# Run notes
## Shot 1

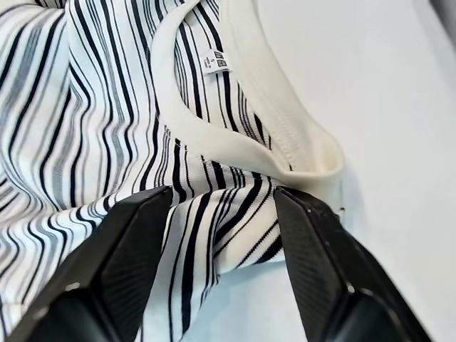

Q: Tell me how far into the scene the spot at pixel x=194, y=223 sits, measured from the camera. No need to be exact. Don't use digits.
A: ten centimetres
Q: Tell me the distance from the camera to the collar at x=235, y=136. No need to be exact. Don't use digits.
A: ten centimetres
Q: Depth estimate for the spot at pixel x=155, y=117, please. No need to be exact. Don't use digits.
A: thirteen centimetres
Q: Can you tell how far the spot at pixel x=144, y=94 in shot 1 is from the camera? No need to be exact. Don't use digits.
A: thirteen centimetres
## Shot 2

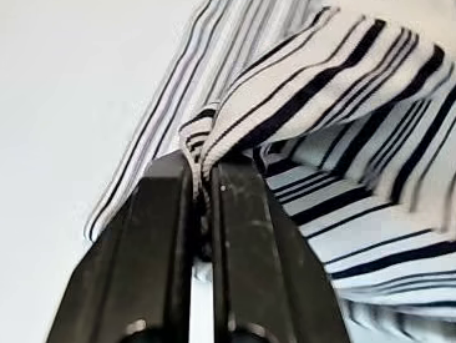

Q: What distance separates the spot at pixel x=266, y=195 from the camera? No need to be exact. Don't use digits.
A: seven centimetres
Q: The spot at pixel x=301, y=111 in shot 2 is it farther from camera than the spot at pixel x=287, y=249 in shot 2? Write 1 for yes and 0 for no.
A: 1
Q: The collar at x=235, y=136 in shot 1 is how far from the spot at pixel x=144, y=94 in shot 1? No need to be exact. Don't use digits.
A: seven centimetres
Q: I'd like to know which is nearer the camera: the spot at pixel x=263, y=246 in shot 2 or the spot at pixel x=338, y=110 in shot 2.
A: the spot at pixel x=263, y=246 in shot 2
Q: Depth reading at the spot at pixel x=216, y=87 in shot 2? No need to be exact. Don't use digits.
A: twenty-six centimetres
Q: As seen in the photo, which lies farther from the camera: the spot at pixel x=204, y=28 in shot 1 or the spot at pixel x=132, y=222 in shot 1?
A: the spot at pixel x=204, y=28 in shot 1
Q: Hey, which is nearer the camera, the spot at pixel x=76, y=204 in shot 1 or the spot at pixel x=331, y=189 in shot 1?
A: the spot at pixel x=331, y=189 in shot 1
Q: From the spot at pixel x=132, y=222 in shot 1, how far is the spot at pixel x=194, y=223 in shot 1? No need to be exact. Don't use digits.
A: four centimetres
